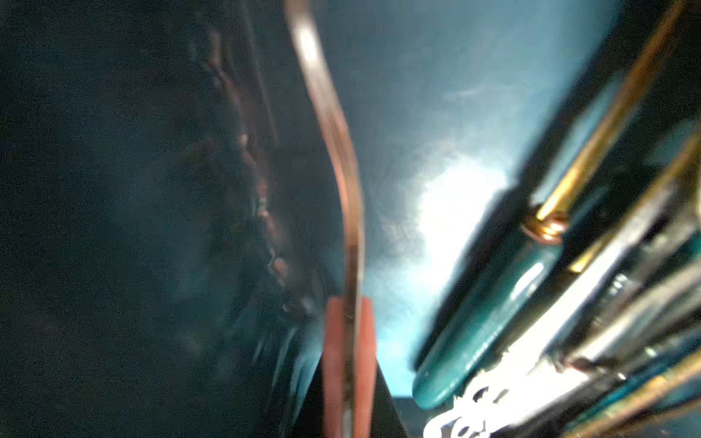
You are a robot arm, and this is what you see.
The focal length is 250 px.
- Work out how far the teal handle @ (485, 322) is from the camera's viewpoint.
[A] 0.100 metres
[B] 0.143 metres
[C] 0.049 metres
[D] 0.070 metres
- [D]
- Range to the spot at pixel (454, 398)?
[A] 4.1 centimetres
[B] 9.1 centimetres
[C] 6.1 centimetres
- [B]
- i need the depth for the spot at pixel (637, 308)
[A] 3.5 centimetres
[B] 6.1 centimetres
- [B]
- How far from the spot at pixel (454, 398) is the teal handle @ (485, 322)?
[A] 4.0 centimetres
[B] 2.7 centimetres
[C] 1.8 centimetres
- [A]
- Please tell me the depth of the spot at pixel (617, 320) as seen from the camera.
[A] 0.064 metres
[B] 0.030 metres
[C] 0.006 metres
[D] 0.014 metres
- [A]
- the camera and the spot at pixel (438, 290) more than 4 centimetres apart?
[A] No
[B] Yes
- [B]
